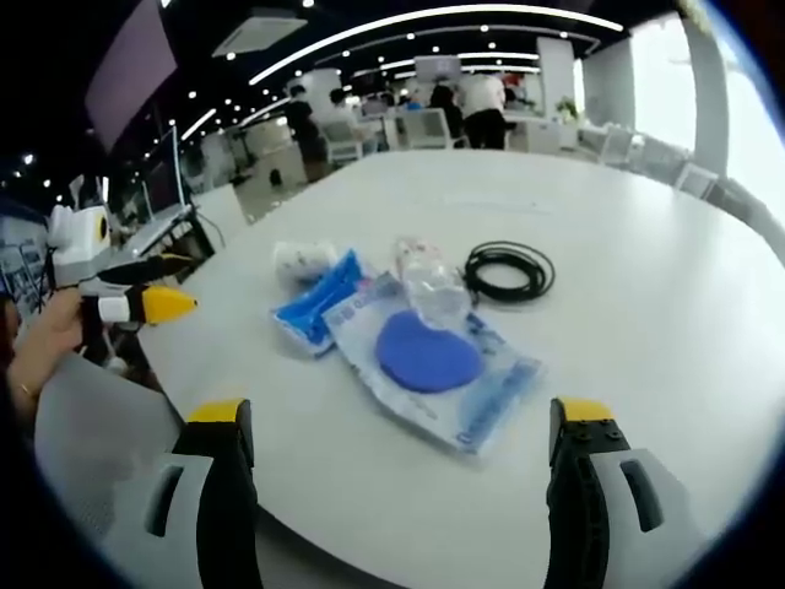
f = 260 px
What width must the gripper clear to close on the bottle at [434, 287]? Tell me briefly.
Roughly 5.7cm.

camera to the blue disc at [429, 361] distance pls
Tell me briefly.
I'd estimate 22.9cm.

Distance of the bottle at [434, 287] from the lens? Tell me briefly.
The camera is 24.7cm from the bottle at [434, 287].

